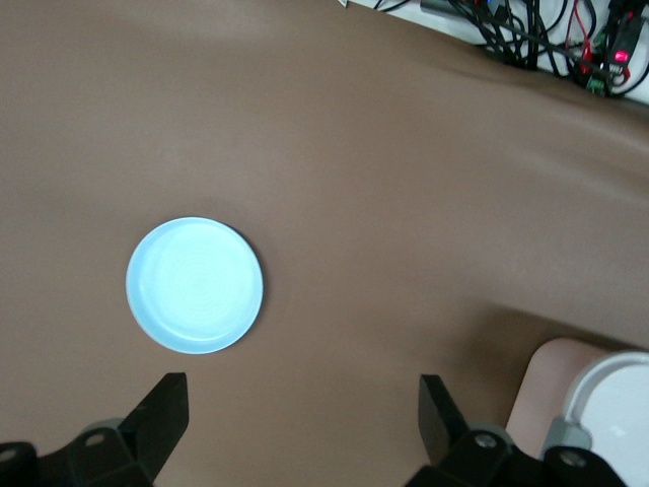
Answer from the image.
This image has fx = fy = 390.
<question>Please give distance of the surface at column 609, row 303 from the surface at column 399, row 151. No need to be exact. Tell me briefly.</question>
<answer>Around 14 in, point to point.</answer>
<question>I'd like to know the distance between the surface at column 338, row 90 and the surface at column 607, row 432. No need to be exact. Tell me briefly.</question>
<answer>19 in</answer>
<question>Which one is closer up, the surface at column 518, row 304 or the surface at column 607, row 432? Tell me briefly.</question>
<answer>The surface at column 607, row 432, it seems.</answer>
